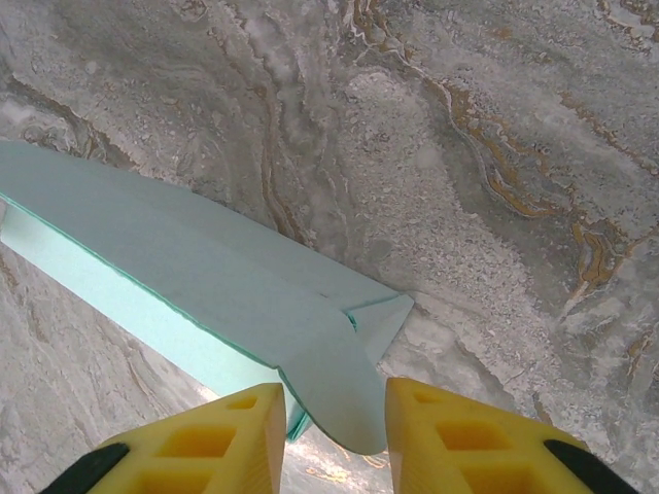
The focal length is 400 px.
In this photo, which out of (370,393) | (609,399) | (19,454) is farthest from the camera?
(19,454)

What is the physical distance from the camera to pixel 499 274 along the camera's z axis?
0.645 ft

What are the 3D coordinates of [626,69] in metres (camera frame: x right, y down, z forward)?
(0.140, -0.084, 0.188)

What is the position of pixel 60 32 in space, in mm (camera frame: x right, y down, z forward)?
(-215, -171, 317)

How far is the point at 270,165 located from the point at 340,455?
0.554ft

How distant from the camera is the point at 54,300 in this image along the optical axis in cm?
28.9

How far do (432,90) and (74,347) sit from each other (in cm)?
28.8

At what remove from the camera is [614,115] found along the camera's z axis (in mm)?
188

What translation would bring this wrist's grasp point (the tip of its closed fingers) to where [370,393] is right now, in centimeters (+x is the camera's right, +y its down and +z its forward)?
(0.9, 0.2, 0.8)

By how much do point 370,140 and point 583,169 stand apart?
107 mm

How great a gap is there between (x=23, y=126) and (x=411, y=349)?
34.4 centimetres

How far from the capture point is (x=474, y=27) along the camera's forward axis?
0.698ft

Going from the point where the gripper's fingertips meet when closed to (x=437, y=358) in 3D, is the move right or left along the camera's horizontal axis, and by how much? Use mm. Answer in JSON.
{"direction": "right", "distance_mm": 52}

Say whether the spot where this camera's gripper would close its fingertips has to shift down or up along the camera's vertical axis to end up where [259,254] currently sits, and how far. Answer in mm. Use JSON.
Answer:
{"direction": "up", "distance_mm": 33}

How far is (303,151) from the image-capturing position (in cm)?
23.8

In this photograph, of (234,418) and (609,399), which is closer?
(234,418)

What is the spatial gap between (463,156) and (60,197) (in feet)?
0.584

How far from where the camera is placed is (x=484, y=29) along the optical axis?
0.211 metres

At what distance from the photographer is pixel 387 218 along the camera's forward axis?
217 millimetres

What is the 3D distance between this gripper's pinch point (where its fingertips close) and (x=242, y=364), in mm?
39

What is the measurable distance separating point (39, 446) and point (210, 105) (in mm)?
265

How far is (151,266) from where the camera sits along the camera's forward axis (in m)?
0.102

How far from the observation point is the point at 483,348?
0.642ft

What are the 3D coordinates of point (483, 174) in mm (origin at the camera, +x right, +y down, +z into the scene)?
(78, -37, 204)

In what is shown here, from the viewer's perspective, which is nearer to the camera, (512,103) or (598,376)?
(598,376)

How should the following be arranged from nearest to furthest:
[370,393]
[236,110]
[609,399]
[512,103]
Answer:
[370,393]
[609,399]
[512,103]
[236,110]
